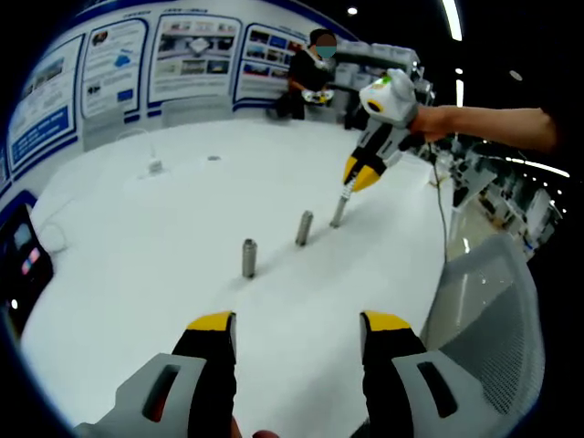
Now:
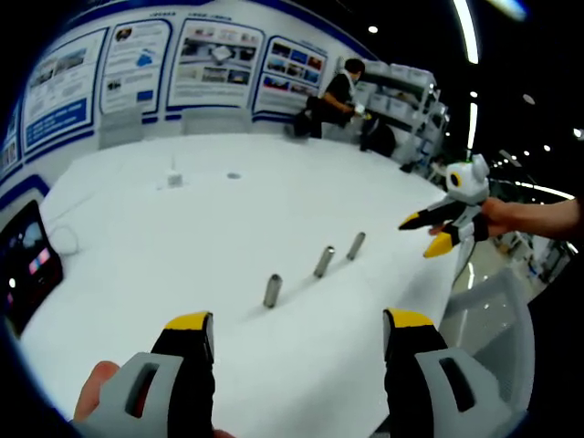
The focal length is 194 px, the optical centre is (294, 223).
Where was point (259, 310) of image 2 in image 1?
[239, 282]
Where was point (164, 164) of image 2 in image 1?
[145, 154]
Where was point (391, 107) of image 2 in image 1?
hidden
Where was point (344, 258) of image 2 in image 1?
[327, 226]
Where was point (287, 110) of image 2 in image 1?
[269, 96]
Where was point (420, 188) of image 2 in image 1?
[409, 163]
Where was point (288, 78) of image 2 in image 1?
[268, 64]
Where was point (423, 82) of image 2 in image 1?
[406, 60]
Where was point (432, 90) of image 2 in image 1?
[415, 68]
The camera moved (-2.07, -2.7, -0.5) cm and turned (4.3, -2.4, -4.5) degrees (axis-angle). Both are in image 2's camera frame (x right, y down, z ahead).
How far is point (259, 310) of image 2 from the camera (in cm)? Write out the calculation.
In image 1: (239, 282)
Lens distortion: too large to triangulate
Depth by eye ≈ 22.5 cm
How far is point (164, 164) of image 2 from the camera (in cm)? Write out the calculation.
In image 1: (145, 154)
Lens distortion: too large to triangulate
Depth by eye ≈ 49.9 cm
